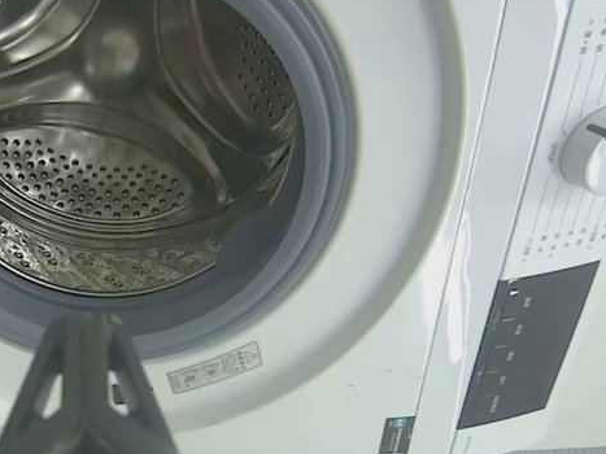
What's the camera depth reading for point <514, 77>?
a) 47 cm b) 122 cm c) 76 cm
Answer: a)
Where along the depth axis is point <181, 55>, counting from the camera?
a) 40 cm b) 151 cm c) 78 cm
Answer: c)
Is point <402, 51> farther from the camera than point <571, 241>, or is it the other way around?
a) point <402, 51> b) point <571, 241>
Answer: b)
From the camera, how far is point <321, 105>?
a) 47 cm b) 79 cm c) 232 cm d) 136 cm
Answer: a)
how far past point <179, 359> is point <112, 8>, depth-wise
a) 3 cm b) 21 cm c) 6 cm d) 11 cm
Answer: b)
Tell me the distance between point <181, 55> and point <402, 51>.
a) 147 cm b) 40 cm c) 282 cm d) 76 cm
Answer: b)
